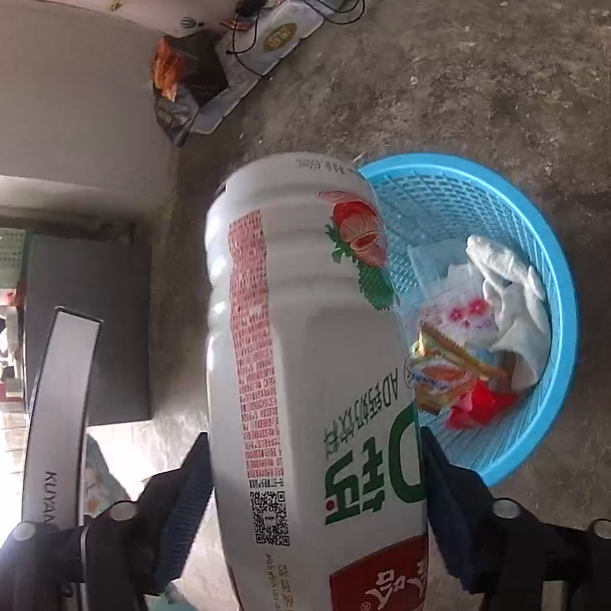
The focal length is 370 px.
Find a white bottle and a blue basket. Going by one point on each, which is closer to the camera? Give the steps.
White bottle: at (320, 490), depth ≈ 7.8 cm
Blue basket: at (429, 196), depth ≈ 26.6 cm
Compare the depths: 7.8 < 26.6
Closer: white bottle
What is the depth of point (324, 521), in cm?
7.7
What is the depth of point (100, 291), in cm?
96.9
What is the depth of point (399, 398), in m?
0.089
